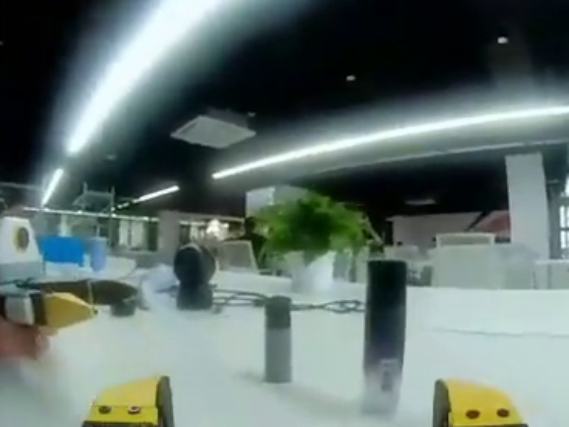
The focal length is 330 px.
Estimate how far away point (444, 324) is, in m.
0.552
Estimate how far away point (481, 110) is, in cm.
332.9
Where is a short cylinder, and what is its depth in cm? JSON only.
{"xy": [279, 339], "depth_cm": 30.3}
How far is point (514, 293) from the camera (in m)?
0.892
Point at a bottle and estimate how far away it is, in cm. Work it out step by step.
Location: (387, 333)
Edges: (363, 335), (404, 337)
Apparent span = sqrt((404 - 363)^2 + (337 - 335)^2) = 41 px
Real span: about 3.1 cm
Depth = focal length * real span / apparent span = 330 * 3.1 / 41 = 25.0 cm
